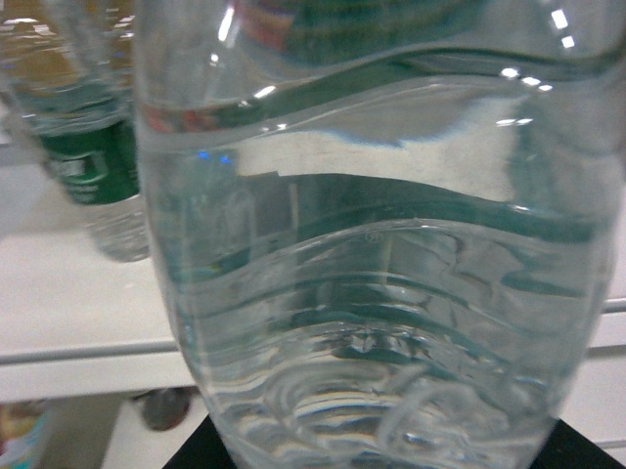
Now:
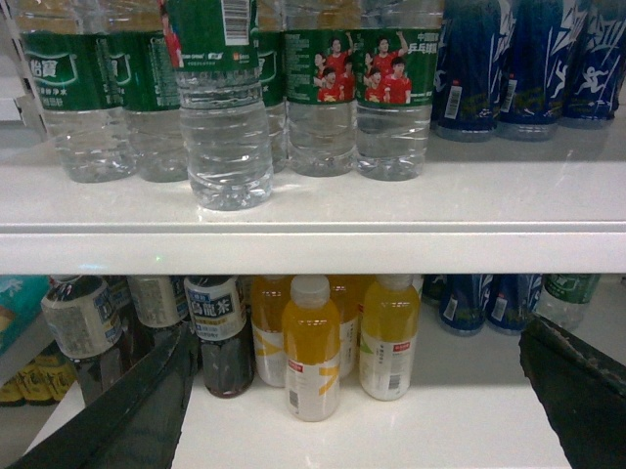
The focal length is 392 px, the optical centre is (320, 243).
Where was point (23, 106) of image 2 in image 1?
[9, 127]
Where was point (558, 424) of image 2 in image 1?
on the gripper
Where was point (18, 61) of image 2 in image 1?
out of view
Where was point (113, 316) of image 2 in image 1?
hidden
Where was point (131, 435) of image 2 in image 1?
on the gripper
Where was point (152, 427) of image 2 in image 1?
on the gripper
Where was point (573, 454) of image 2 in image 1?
on the gripper
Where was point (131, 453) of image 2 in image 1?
on the gripper
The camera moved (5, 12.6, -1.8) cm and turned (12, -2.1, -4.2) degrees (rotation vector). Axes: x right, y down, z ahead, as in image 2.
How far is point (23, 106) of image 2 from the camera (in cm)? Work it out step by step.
In image 1: (9, 127)
Lens distortion: small
Corrected for the turn = (9, 127) rotated by (-12, 2.1, 4.2) degrees = (50, 194)
Parallax in y = 194 - 106 = 88 px
Pixels from centre = 194 - 243 = -49 px
Depth = (focal length * move down - pixels from centre * move ahead) / parallax = (392 * 12.6 - (-49) * (-1.8)) / 88 = (4939.2 - 88.2) / 88 = 4851 / 88 = 55.1 cm
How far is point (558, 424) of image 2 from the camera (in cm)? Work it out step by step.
In image 1: it moves with the camera, so can't triangulate
Estimated depth: about 8.7 cm
